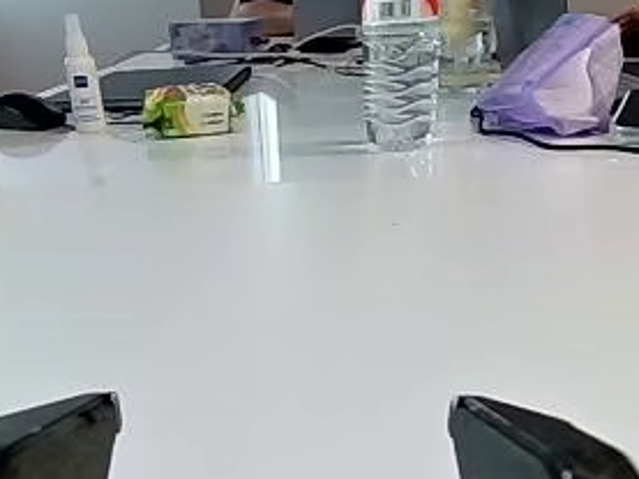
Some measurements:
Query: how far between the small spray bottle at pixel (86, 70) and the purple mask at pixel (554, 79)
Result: 474 millimeters
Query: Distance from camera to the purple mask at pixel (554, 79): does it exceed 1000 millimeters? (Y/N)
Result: N
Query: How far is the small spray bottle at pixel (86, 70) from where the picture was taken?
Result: 789 millimeters
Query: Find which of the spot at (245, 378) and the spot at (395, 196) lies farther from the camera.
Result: the spot at (395, 196)
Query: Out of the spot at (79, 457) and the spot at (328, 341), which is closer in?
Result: the spot at (79, 457)
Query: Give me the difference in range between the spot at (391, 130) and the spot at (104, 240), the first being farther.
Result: 190 millimeters
